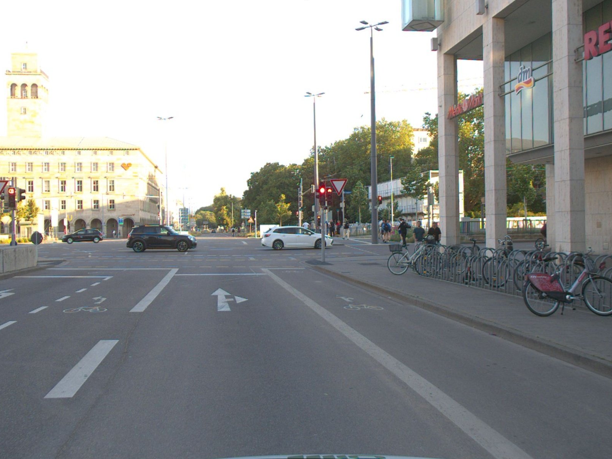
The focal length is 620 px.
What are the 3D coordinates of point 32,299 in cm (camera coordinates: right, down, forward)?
(-602, 147, 1360)

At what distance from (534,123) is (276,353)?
23.1m

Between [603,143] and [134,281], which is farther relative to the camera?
[603,143]

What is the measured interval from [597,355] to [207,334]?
516cm

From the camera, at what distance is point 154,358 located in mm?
7389

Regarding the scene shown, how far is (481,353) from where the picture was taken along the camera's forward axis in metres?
7.80

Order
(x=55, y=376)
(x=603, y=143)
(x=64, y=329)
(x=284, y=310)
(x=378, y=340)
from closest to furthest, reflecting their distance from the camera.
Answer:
(x=55, y=376) < (x=378, y=340) < (x=64, y=329) < (x=284, y=310) < (x=603, y=143)

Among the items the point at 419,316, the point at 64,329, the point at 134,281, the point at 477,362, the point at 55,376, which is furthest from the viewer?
the point at 134,281

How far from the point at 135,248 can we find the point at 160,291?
76.2ft

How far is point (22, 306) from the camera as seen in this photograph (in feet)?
40.1

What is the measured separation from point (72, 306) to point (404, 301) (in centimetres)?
686

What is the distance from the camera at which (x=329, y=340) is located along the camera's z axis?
28.2 feet

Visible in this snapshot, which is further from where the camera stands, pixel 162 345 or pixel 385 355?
pixel 162 345

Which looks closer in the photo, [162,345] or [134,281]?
[162,345]

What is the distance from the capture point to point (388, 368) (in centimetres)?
691

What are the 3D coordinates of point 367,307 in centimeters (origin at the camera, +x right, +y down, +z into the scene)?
(123, 149, 1232)

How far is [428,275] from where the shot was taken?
64.1ft

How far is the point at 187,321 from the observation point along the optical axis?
34.0 ft

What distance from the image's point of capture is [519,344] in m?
8.37

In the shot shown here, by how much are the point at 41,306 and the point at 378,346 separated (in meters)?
7.44

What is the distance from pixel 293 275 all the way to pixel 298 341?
12756 mm

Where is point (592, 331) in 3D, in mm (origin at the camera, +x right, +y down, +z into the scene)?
(4059, 1382, 8771)

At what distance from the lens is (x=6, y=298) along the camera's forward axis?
45.3 ft
